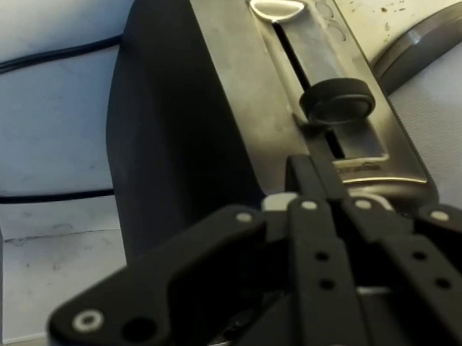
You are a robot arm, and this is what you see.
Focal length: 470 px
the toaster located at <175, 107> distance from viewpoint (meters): 0.240
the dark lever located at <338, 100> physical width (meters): 0.022
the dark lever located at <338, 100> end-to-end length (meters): 0.032
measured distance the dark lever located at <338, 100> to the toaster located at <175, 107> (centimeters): 8.3
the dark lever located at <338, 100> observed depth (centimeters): 20.9
